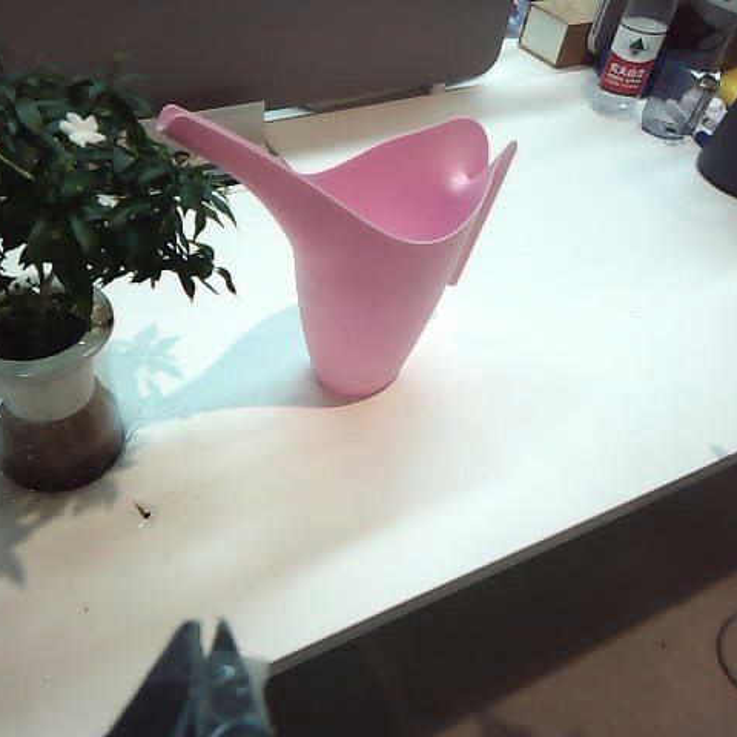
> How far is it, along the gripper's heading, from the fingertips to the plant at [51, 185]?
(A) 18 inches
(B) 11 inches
B
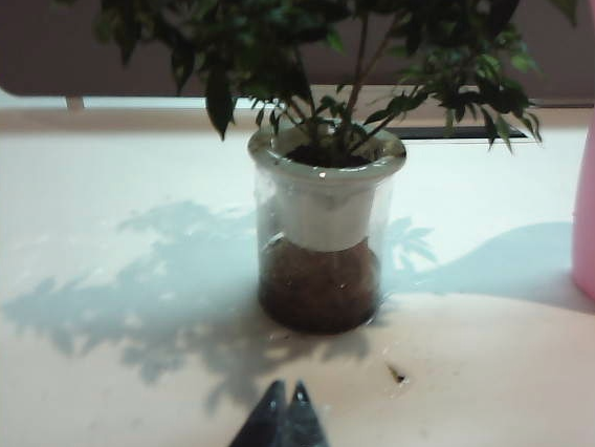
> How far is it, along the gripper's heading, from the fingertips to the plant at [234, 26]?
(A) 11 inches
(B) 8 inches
B
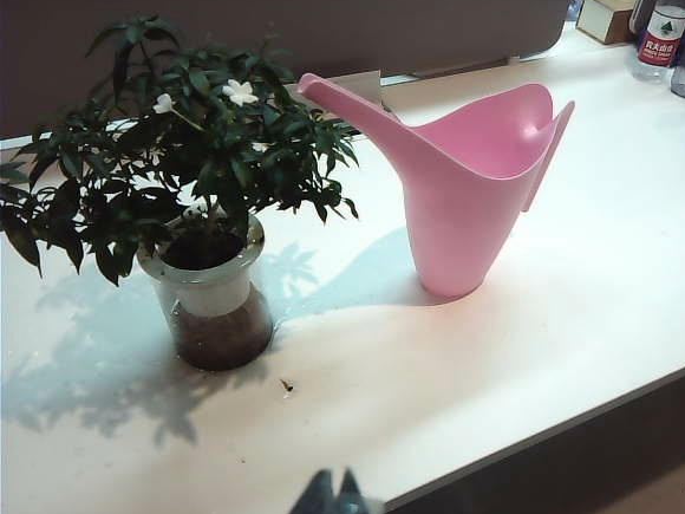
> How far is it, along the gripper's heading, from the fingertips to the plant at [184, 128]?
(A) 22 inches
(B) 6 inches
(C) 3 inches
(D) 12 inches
D
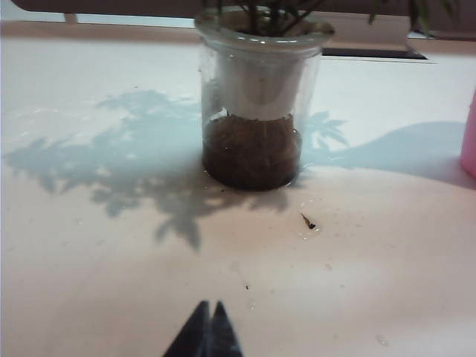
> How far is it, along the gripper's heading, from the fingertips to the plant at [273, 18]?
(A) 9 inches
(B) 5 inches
A
